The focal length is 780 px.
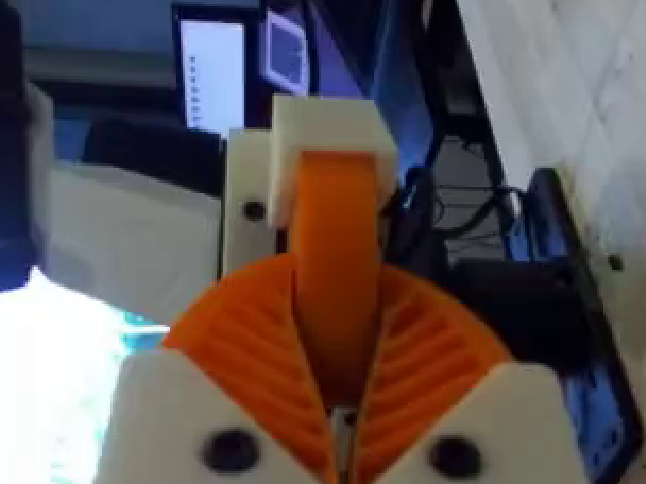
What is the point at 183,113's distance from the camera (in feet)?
7.280

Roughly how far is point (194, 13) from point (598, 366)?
1.793 meters

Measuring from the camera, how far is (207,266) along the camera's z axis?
30.7cm

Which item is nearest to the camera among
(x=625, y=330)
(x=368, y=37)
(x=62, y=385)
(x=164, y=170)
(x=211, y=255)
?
(x=211, y=255)

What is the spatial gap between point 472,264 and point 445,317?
264mm

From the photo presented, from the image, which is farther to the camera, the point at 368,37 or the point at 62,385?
the point at 62,385

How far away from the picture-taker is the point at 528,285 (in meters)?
0.419

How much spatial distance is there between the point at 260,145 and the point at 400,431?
16.7 cm

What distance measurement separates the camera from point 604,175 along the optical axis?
1.368 feet

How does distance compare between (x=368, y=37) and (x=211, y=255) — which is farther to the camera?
(x=368, y=37)

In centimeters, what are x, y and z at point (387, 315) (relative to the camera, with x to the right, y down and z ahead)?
(1.5, 1.6, 17.4)

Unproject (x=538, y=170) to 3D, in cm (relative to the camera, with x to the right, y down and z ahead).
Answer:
(13.6, -4.5, 48.9)

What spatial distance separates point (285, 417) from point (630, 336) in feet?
0.902

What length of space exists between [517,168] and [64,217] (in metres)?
0.346

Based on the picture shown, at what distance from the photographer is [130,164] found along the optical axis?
341 millimetres

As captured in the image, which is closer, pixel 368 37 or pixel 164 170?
pixel 164 170

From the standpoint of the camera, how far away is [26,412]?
2.834 meters

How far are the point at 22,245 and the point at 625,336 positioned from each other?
284 mm

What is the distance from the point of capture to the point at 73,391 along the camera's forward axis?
9.579 ft

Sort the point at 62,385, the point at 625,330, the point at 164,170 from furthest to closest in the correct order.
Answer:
the point at 62,385
the point at 625,330
the point at 164,170

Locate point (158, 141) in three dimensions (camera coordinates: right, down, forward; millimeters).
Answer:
(-73, -45, 348)

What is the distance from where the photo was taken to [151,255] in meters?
0.316

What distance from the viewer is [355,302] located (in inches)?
6.86
